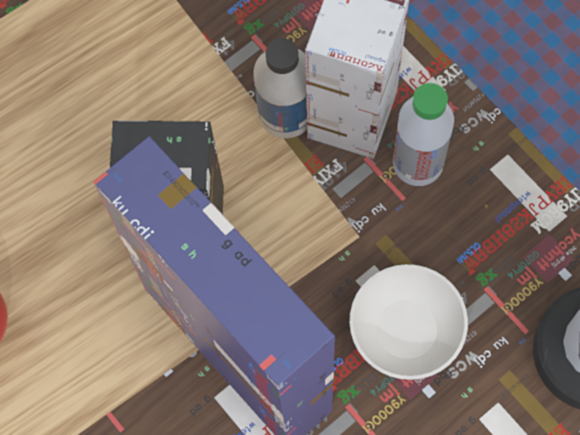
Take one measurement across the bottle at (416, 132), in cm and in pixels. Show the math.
Physical size: about 5.0 cm
Edge pixels: (397, 128), (450, 140)
Size in the image = sqrt((450 - 397)^2 + (140 - 128)^2) = 54 px
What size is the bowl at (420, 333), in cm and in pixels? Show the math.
Physical size: about 10.7 cm
Edge pixels: (367, 280), (449, 362)
Size in the image = sqrt((449 - 367)^2 + (362 - 280)^2) = 116 px
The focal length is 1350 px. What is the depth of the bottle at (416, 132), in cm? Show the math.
Depth = focal length * physical size / size in the image = 1350 * 5.0 / 54 = 125.0 cm
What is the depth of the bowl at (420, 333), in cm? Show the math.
Depth = focal length * physical size / size in the image = 1350 * 10.7 / 116 = 124.5 cm
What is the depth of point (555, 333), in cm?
123.5
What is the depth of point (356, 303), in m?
1.249
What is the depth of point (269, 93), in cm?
124.5
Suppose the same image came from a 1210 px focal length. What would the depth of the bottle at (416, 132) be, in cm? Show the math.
Depth = focal length * physical size / size in the image = 1210 * 5.0 / 54 = 112.0 cm
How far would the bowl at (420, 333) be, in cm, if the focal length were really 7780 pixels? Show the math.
Depth = focal length * physical size / size in the image = 7780 * 10.7 / 116 = 717.6 cm
